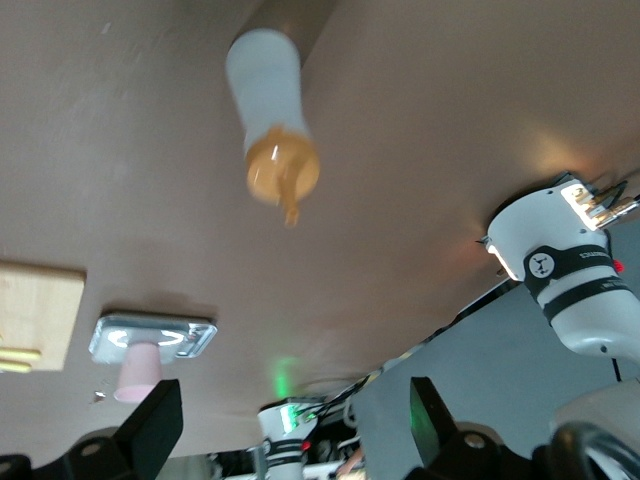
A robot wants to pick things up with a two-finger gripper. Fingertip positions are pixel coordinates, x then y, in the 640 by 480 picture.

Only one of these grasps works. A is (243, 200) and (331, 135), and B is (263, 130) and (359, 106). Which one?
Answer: A

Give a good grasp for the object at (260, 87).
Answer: [[230, 168], [330, 150]]

